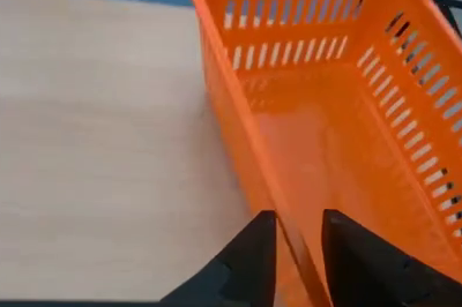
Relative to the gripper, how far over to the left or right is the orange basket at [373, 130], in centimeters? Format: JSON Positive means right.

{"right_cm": 5.0}

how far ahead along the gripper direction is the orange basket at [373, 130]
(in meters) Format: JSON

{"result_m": 0.101}

